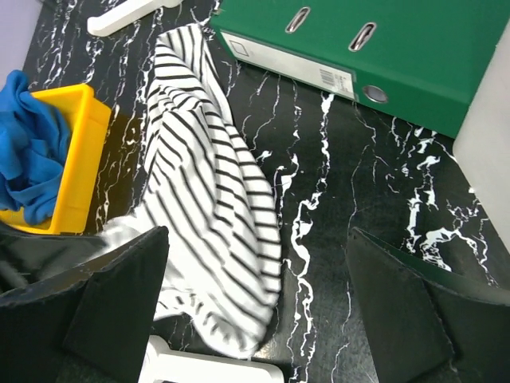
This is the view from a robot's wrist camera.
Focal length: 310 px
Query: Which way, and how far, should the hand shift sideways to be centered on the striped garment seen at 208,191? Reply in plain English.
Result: To be in line with the striped garment seen at 208,191, the fingertips should slide 5.6 cm to the left.
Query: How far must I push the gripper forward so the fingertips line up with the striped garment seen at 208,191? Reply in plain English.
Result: Along where the gripper points, the separation between its tips and the striped garment seen at 208,191 is 15.7 cm.
